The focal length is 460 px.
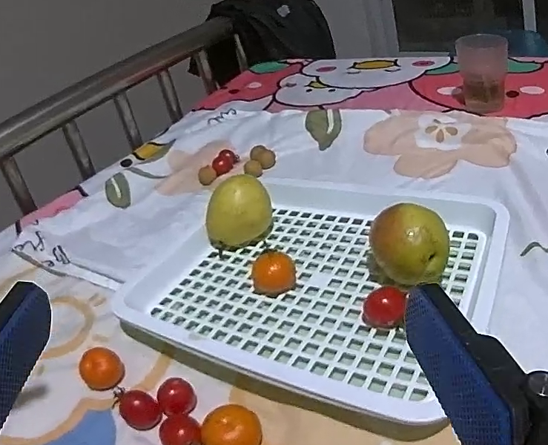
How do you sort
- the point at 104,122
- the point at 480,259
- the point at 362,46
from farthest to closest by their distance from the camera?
the point at 362,46 → the point at 104,122 → the point at 480,259

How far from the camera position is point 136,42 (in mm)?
2025

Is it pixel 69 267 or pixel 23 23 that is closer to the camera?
pixel 69 267

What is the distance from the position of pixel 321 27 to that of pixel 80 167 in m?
0.847

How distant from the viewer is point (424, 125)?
60.7cm

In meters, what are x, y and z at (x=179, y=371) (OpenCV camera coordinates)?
(-0.076, 0.128, 0.367)

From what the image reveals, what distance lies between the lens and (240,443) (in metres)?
0.279

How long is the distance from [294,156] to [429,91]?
11.77 inches

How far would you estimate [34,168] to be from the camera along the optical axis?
1713 mm

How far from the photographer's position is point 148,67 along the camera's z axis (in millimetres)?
881

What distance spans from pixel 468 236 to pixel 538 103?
0.381 m

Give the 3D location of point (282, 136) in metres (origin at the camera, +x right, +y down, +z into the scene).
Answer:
(0.013, -0.131, 0.690)

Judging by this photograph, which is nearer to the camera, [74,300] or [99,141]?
[74,300]

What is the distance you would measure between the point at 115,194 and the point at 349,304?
41.1 centimetres

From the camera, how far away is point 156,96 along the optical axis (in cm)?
212.4

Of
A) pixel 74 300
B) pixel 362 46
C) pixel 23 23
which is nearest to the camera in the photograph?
pixel 74 300

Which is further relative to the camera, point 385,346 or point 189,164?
point 189,164

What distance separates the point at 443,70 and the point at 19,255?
813 mm

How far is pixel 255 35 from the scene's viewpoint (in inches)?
42.97

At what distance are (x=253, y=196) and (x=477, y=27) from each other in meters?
2.018

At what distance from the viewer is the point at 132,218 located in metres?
0.584

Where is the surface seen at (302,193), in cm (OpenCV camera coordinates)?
(3.3, -3.2, 52.0)

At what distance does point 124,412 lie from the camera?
1.026 ft
